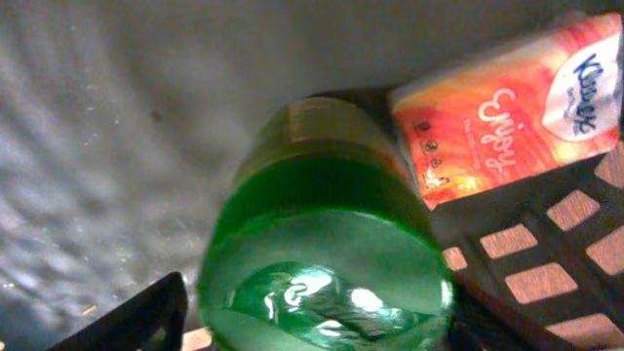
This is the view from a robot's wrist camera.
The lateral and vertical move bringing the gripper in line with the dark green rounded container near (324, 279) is 0cm right and 2cm up.
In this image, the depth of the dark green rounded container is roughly 7cm.
